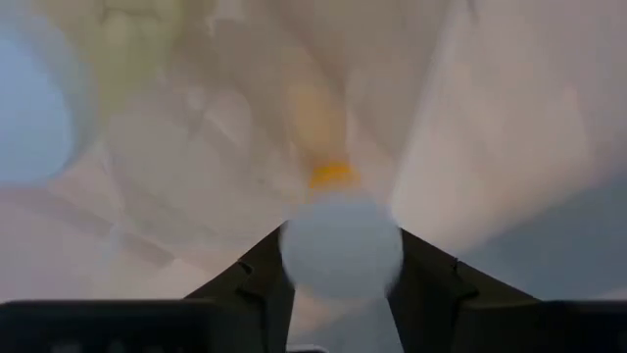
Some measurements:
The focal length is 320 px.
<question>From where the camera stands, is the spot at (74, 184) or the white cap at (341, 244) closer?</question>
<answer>the white cap at (341, 244)</answer>
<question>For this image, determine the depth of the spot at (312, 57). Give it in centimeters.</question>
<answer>~10.6 cm</answer>
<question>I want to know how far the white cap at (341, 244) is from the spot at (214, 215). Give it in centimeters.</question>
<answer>~8.9 cm</answer>
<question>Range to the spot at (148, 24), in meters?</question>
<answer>~0.095 m</answer>
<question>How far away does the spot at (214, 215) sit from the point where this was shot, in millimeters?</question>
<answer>~145 mm</answer>
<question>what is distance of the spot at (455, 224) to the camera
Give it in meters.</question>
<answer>~0.166 m</answer>
